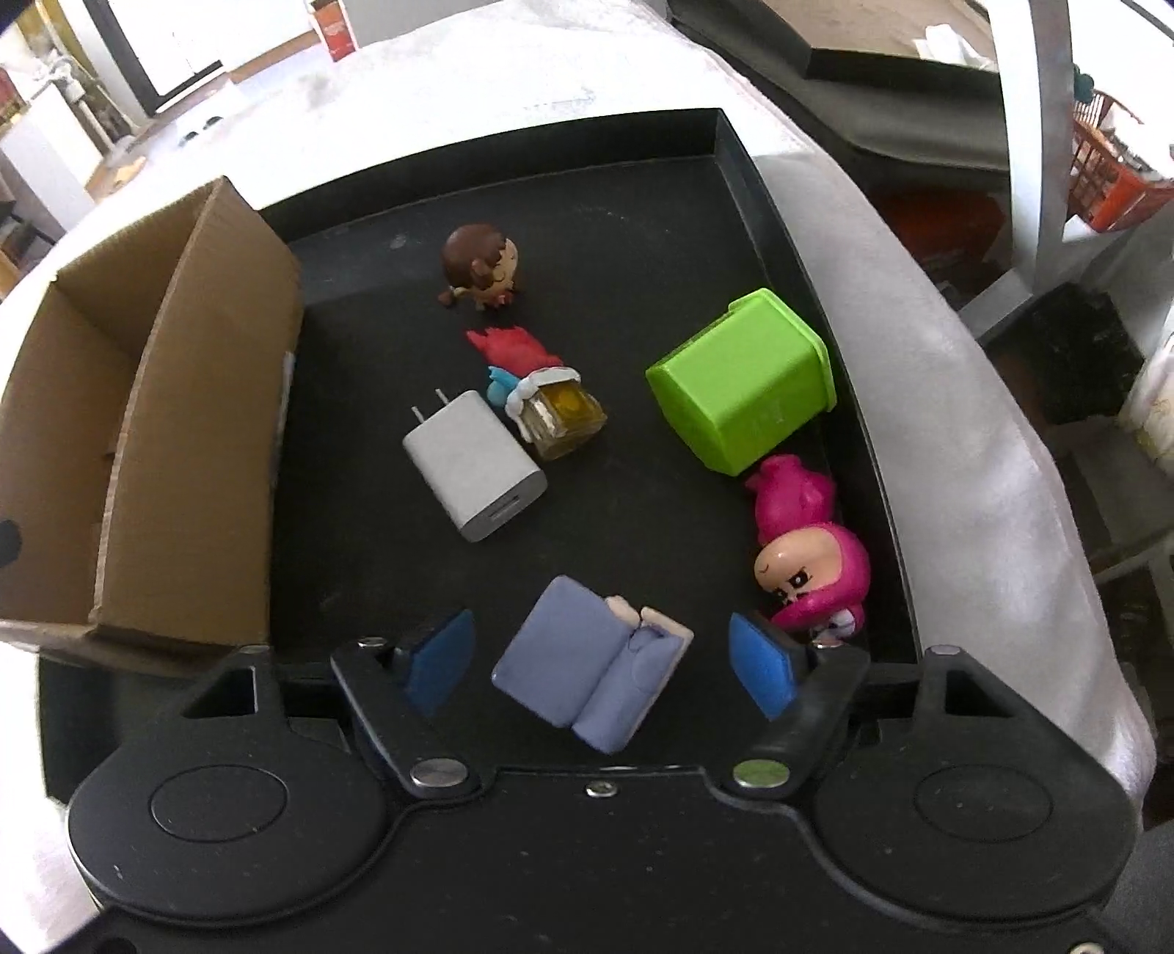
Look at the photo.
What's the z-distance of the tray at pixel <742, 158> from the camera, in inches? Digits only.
9.3
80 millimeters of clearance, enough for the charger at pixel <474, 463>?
Yes.
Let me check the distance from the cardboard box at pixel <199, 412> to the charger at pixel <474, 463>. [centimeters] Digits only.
10.8
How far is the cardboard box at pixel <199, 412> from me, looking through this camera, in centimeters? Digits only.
15.8
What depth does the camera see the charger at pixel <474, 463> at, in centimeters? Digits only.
19.5
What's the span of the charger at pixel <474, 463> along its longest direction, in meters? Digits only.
0.051
